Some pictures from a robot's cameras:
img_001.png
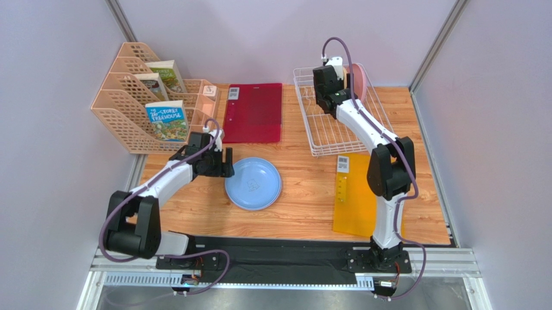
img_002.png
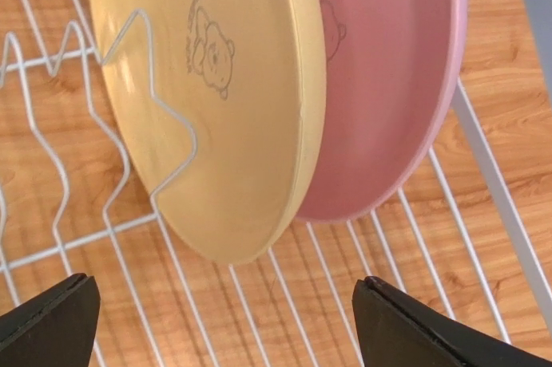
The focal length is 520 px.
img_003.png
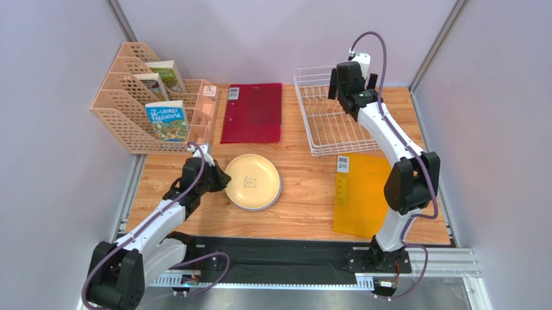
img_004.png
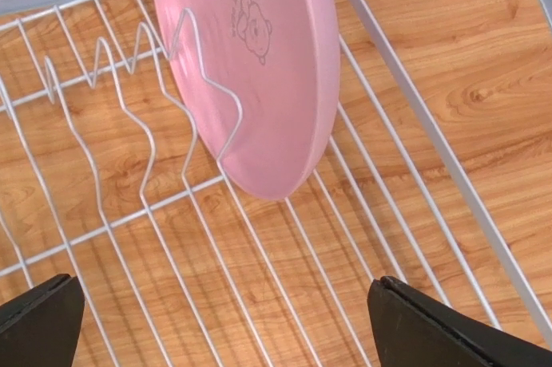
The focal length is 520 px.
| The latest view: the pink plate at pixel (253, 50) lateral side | Right. |
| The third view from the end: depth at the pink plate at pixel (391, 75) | 22.1 cm. |
